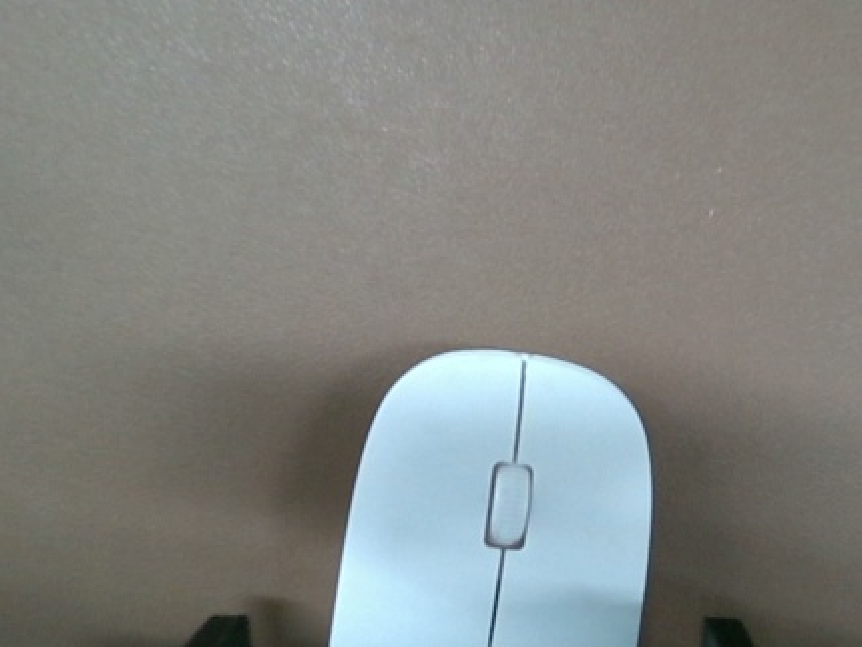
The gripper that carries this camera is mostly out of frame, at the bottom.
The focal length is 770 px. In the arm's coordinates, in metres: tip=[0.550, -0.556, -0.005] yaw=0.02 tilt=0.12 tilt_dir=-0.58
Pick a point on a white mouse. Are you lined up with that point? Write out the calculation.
White mouse: at (488, 596)
Spot straight below the gripper: (477, 636)
Error right in the picture ≈ 0.002 m
Error up in the picture ≈ 0.017 m
Picture right, in the arm's axes = (cos(yaw), sin(yaw)) = (cos(0.02), sin(0.02)) = (1.000, 0.020)
Picture up, in the arm's axes = (-sin(yaw), cos(yaw)) = (-0.020, 1.000)
Move = error right × picture right + error up × picture up = 0.002 × (1.000, 0.020) + 0.017 × (-0.020, 1.000) = (0.002, 0.017) m
Goal = tip + move = (0.550, -0.556) + (0.002, 0.017) = (0.552, -0.539) m
Length of the move = √(0.002² + 0.017²) = 0.017 m
Lined up (within 0.02 m)? 0.017 < 0.02, so yes
